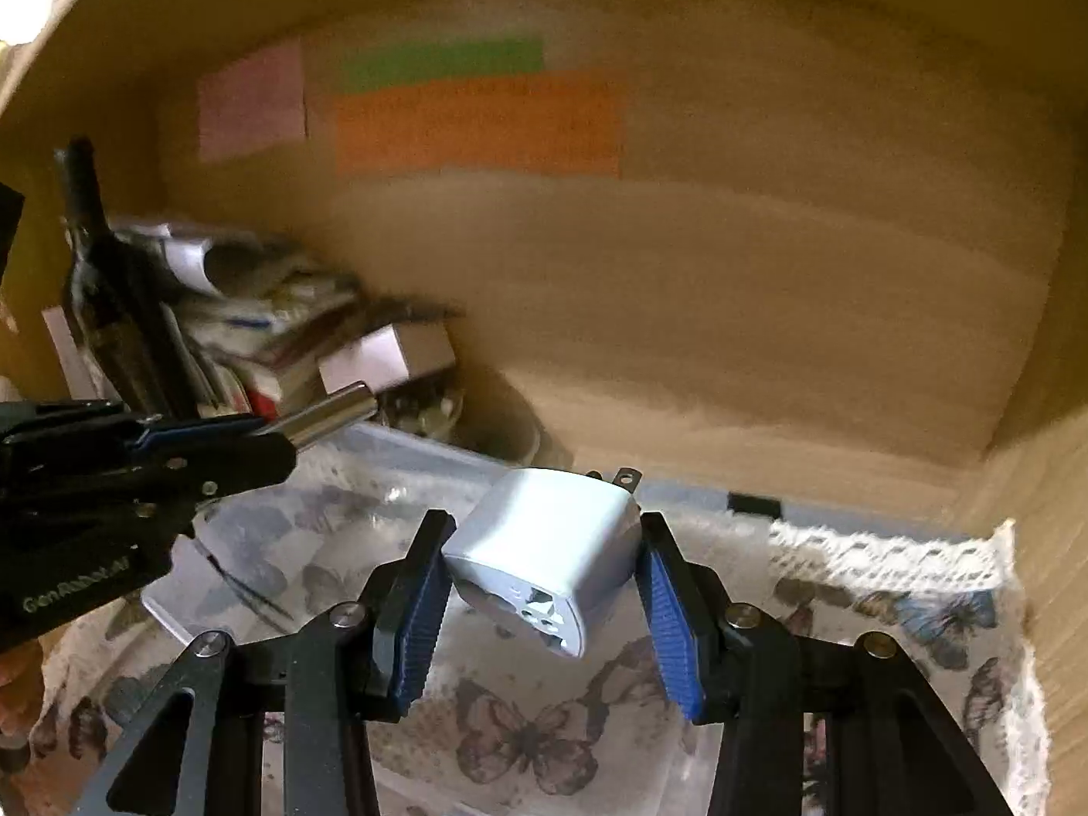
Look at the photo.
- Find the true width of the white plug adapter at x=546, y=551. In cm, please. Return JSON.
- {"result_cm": 3.9}
